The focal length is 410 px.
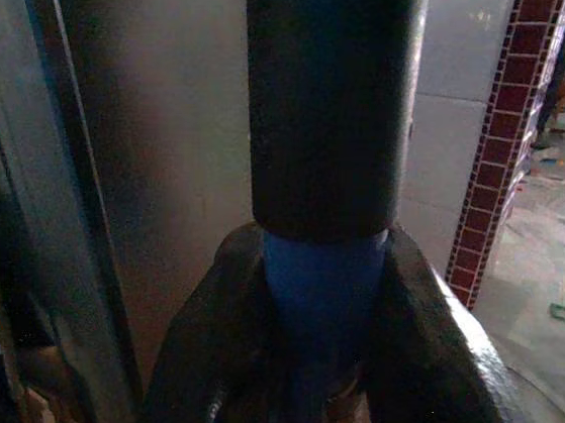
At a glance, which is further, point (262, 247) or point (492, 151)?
point (492, 151)

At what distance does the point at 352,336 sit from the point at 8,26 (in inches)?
20.03

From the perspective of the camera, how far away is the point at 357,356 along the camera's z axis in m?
0.074

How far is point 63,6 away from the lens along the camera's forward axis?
397mm

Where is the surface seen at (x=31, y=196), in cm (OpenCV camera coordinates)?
(-33.6, -2.0, 53.6)

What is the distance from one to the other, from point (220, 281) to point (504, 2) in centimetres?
82.5

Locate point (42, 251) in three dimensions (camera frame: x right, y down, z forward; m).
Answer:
(-0.349, 0.059, 0.581)

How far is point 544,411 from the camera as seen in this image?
1.023 m

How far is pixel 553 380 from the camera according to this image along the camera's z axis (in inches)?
43.64

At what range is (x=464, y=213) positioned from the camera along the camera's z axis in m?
0.863

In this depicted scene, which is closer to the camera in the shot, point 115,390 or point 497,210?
point 115,390

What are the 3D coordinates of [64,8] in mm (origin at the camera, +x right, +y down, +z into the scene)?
(-217, -202, 398)

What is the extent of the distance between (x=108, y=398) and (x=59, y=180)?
1.267 ft

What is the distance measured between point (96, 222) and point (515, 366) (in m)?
1.166

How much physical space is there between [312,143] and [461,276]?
95.2 cm

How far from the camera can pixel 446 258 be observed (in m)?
0.927

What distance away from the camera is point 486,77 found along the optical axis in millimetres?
754

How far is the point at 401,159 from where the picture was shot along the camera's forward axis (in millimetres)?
62

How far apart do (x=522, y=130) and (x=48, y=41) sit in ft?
2.455

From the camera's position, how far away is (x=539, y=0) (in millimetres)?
664

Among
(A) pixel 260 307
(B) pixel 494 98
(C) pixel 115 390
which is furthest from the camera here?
(B) pixel 494 98

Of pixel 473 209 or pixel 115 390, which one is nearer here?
pixel 115 390

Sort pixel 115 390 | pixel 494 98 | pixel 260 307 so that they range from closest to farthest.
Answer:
1. pixel 260 307
2. pixel 115 390
3. pixel 494 98
